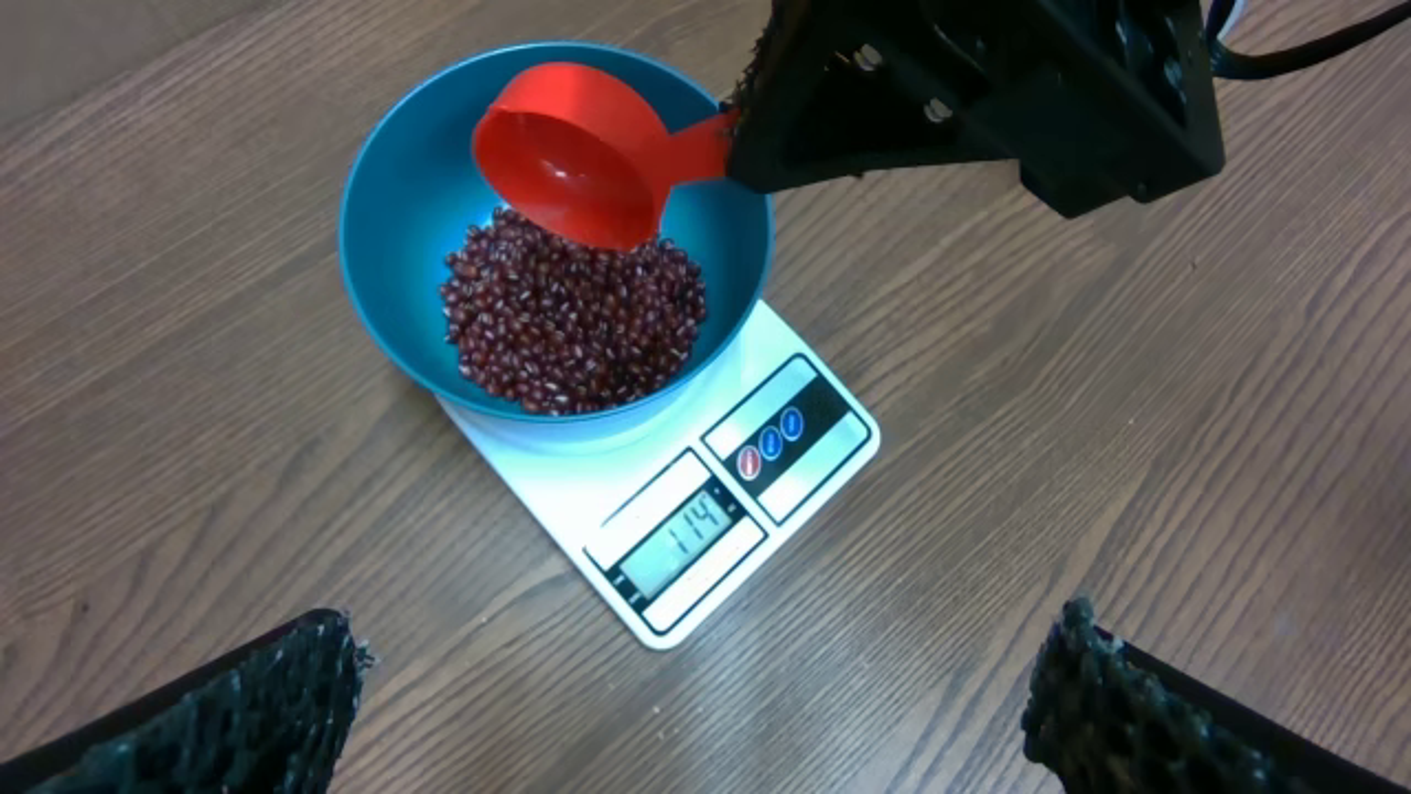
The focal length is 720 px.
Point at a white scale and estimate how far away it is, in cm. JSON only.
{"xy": [673, 486], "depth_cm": 33.0}
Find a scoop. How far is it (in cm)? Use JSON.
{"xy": [585, 162], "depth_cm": 23.4}
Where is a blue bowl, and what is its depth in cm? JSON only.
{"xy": [419, 195], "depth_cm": 31.2}
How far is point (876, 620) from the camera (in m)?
0.339
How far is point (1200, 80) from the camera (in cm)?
12.5
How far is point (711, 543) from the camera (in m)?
0.327
